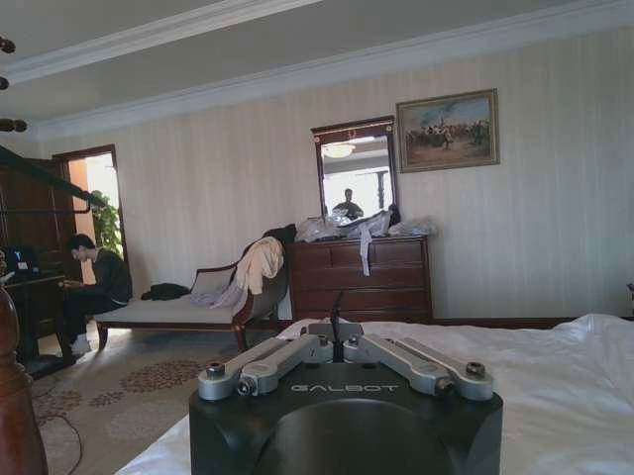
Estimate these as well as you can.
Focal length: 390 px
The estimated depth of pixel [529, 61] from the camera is 3.07 m.
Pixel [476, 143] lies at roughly 3.23 m from the camera.
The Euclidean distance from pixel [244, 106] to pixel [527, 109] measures 2.55 m.
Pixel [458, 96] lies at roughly 3.24 m from the camera.
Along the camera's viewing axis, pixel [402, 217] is 3.49 m out.
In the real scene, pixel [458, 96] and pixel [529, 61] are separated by 0.58 m, point to point.
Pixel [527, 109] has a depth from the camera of 3.10 m.
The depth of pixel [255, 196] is 3.92 m.
